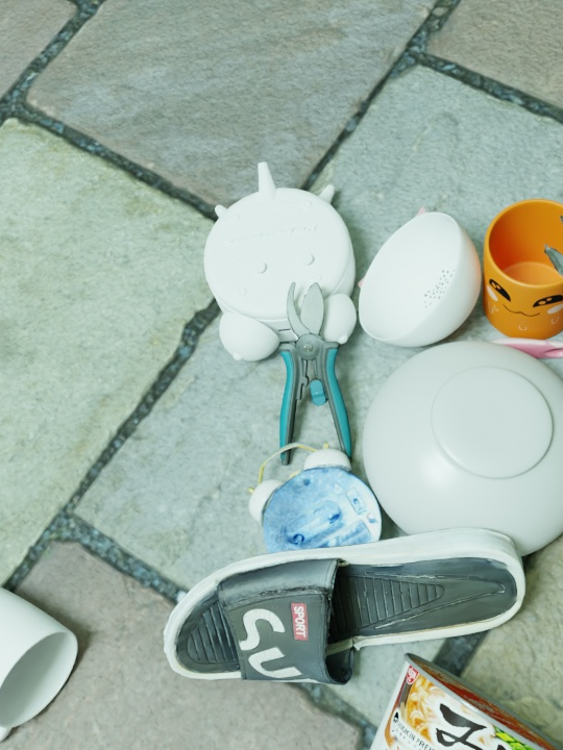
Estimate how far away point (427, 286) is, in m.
0.749
